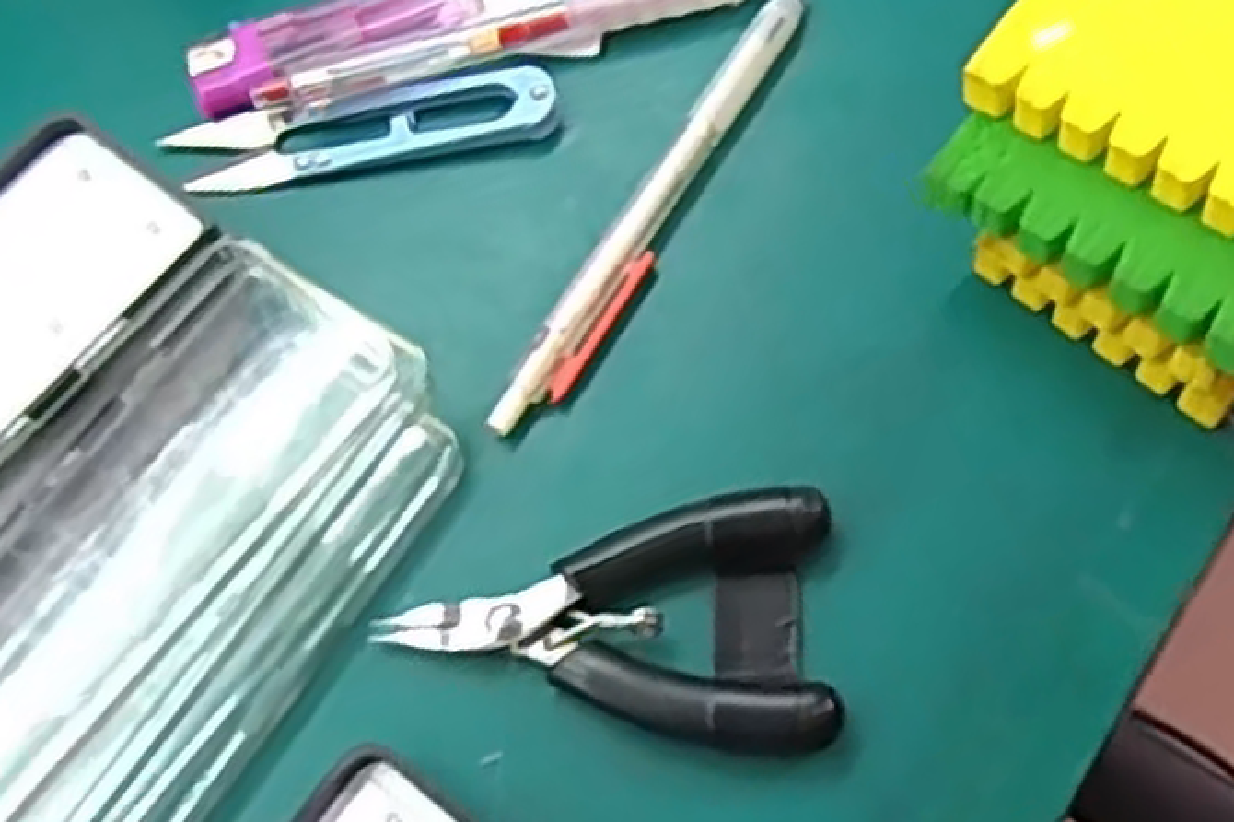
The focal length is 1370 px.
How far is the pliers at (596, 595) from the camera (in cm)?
29.0
